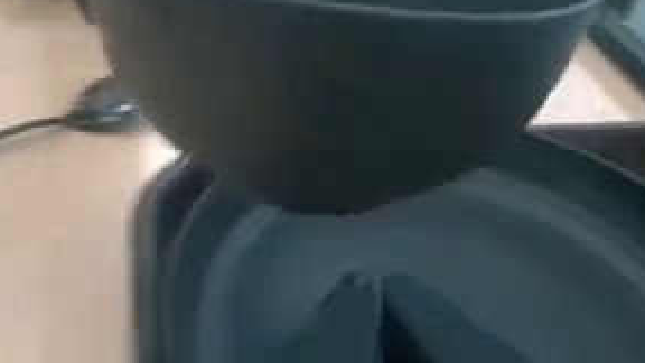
Question: Which is farther out, the dark round bowl at (341, 28) or pixel (643, 45)? Reply in plain English.
Answer: Pixel (643, 45) lies farther out.

Question: How far away does pixel (124, 34) sit from the point where this was shot? In inches, please. Reply in plain English.
Answer: It's about 6.6 inches away.

Question: The dark round bowl at (341, 28) and pixel (202, 281): distance? In inches, please. Reply in plain English.
Answer: Estimated: 6.5 inches.

Question: How far does the camera sit from pixel (265, 323)? In inches, please. Reply in plain English.
Answer: That's 11.5 inches.

